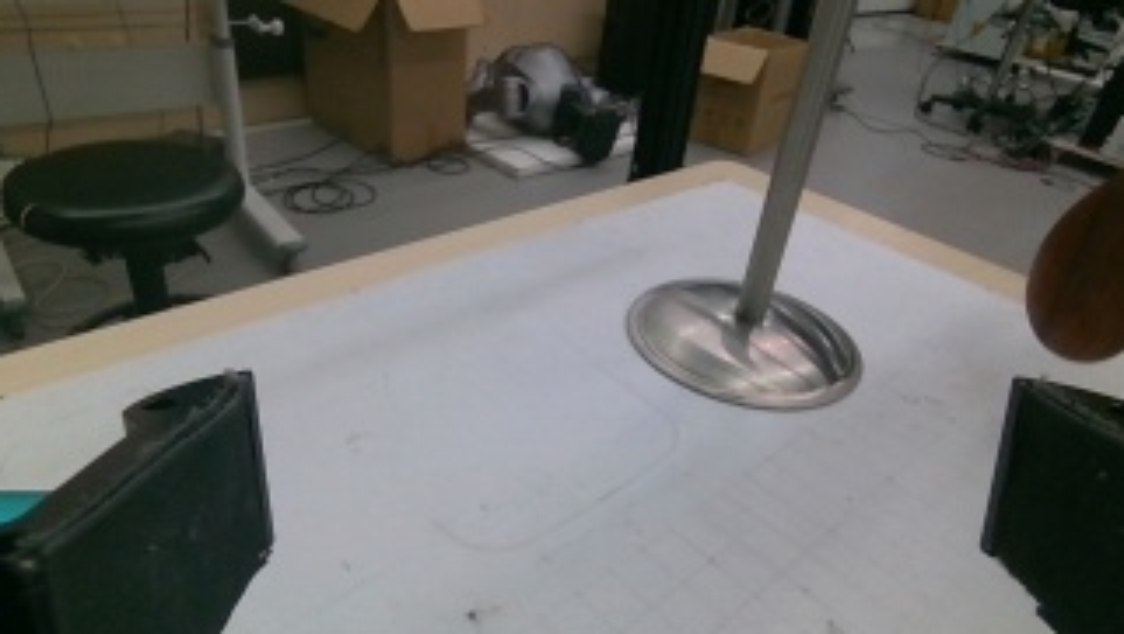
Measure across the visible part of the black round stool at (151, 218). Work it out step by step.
True size: about 25.0 cm
Endpoints: (61, 244), (243, 192)
Apparent size = sqrt((243 - 61)^2 + (244 - 192)^2) = 189 px
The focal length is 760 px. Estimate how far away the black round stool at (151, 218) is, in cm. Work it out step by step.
Depth = focal length * true size / apparent size = 760 * 25.0 / 189 = 100.5 cm
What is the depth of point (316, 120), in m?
2.633
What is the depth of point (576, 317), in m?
0.496
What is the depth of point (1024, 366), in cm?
49.8
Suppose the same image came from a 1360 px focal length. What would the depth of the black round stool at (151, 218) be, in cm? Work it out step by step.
Depth = focal length * true size / apparent size = 1360 * 25.0 / 189 = 179.9 cm
